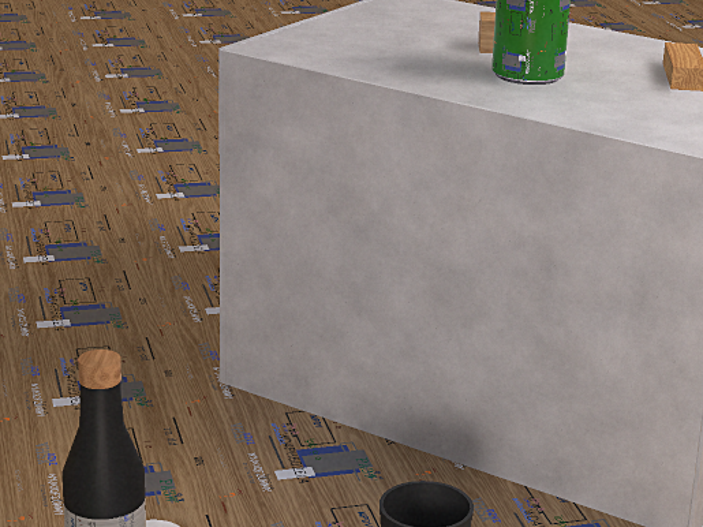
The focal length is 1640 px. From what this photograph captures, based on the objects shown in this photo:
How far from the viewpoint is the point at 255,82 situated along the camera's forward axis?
4.963 ft

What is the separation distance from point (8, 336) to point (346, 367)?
40.0 cm

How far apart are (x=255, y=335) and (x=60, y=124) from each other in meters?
0.89

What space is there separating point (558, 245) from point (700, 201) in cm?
13.9

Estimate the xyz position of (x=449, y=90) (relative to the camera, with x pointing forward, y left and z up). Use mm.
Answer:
(1431, -86, 151)

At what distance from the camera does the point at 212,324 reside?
1785mm

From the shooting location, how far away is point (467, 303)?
4.782 feet

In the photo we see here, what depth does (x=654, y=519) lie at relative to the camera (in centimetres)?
141.8

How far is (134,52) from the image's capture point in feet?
9.04

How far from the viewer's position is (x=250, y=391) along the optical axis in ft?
5.38

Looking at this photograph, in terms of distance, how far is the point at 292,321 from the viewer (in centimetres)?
157.9

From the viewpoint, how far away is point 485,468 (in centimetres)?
150.5

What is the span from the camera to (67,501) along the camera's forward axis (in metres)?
1.21

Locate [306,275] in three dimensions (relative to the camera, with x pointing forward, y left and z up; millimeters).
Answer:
(1551, 42, -11)

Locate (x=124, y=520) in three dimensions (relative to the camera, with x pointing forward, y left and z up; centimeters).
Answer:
(120.9, 16.6, -18.9)
